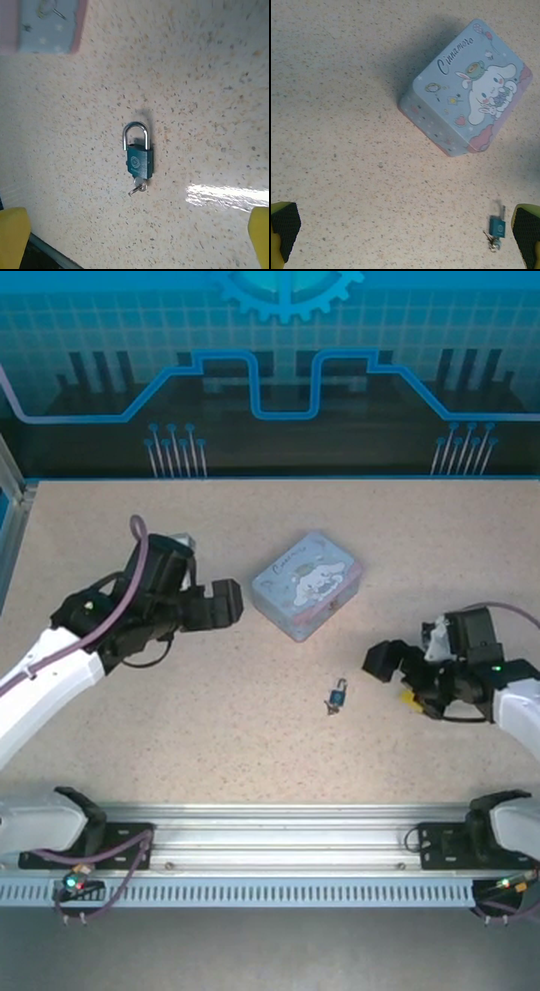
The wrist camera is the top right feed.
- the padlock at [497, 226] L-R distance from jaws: Right 14.4 centimetres
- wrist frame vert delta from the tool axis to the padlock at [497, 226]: Down 20.6 centimetres
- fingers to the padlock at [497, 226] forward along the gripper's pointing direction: 16.8 centimetres
